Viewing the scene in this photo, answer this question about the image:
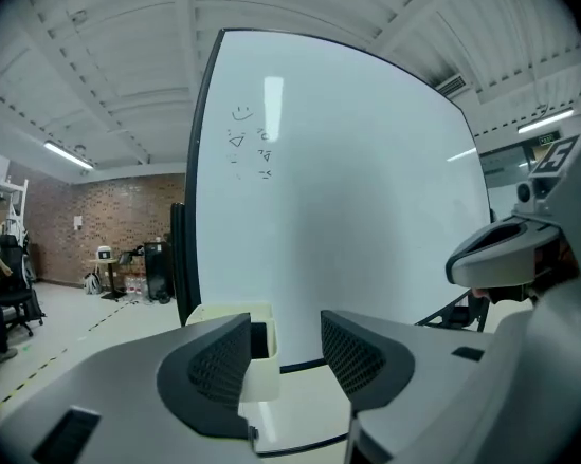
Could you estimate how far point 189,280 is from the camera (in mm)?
223

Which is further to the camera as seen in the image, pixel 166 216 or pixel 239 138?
pixel 166 216

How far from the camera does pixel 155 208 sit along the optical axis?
8.053 ft

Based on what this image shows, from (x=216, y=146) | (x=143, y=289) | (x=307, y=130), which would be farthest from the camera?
(x=143, y=289)

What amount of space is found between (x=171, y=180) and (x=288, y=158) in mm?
3438

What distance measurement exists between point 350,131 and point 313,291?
12.97 inches

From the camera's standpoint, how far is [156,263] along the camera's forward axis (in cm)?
209.2

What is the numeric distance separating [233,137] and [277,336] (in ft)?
1.186

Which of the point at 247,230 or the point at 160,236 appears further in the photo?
the point at 160,236

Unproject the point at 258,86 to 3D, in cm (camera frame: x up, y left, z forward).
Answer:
(30.5, 6.5, 26.1)

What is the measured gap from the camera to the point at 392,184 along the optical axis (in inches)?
12.15

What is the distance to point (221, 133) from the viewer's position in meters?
0.245

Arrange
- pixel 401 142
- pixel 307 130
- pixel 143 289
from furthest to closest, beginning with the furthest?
1. pixel 143 289
2. pixel 401 142
3. pixel 307 130

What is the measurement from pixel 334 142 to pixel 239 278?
1.008 feet

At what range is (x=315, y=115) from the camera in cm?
28.1

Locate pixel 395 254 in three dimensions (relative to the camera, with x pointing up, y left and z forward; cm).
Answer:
(-4.7, -22.4, 30.5)

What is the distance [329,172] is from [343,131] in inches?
4.19

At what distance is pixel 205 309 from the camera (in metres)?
0.216

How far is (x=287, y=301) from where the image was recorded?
0.847 ft

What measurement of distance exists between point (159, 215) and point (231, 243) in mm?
3252

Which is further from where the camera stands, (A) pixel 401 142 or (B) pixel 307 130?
(A) pixel 401 142

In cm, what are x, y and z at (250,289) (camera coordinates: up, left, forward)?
(-9.3, 6.5, 24.7)

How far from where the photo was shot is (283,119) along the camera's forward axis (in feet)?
0.877
